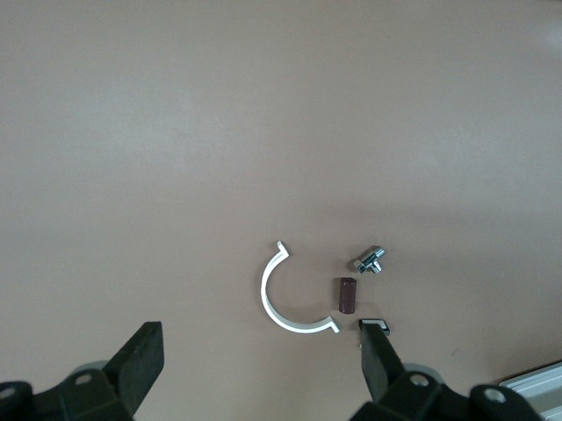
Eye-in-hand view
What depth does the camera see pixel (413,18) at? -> That's 57.2 cm.
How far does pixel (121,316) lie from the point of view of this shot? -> It's 63.0 cm away.
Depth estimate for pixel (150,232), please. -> Pixel (150,232) sits about 61.0 cm away.
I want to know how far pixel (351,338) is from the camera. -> 65.3 cm.
